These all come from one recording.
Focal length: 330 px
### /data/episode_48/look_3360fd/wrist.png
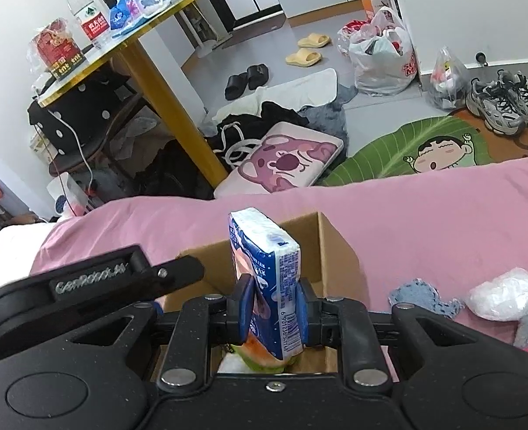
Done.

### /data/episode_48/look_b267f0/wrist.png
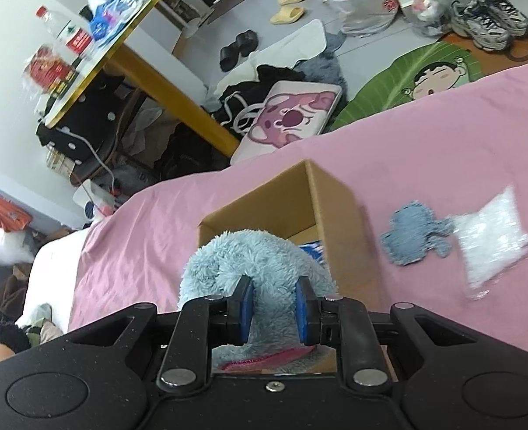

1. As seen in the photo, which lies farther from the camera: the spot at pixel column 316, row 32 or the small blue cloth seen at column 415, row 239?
spot at pixel column 316, row 32
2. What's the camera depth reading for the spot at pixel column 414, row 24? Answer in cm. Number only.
95.5
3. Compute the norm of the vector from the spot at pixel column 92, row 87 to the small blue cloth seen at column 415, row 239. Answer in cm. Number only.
131.5
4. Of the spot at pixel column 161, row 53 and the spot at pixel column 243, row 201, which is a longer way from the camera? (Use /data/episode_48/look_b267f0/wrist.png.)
spot at pixel column 161, row 53
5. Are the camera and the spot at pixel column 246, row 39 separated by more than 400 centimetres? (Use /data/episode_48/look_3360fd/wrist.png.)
No
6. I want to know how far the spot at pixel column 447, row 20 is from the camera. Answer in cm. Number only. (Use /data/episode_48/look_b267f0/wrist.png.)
83.2
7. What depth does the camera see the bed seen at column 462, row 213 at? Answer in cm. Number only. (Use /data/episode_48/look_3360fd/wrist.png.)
28.2
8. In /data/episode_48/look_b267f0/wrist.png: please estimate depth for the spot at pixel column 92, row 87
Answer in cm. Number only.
113.0
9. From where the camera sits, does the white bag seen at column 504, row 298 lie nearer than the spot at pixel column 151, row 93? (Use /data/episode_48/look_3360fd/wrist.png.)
Yes
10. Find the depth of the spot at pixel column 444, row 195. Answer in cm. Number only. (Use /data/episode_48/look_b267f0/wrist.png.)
28.2
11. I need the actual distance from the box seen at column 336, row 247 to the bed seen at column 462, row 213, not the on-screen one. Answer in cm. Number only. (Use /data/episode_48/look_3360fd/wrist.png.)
15.4
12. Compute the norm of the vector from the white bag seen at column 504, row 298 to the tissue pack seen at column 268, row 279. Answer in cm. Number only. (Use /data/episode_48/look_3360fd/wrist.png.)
17.8
